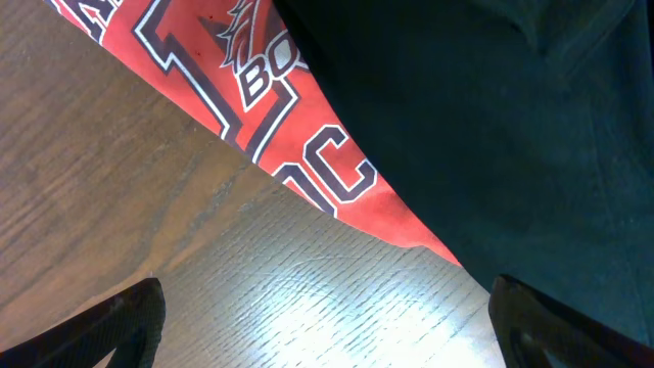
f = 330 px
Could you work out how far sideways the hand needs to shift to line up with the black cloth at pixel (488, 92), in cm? Right by 9.9 cm
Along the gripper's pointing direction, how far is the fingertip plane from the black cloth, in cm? ~13.3 cm
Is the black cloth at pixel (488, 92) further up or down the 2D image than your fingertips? Up
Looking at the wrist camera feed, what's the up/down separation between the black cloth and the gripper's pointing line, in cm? Up by 3.8 cm
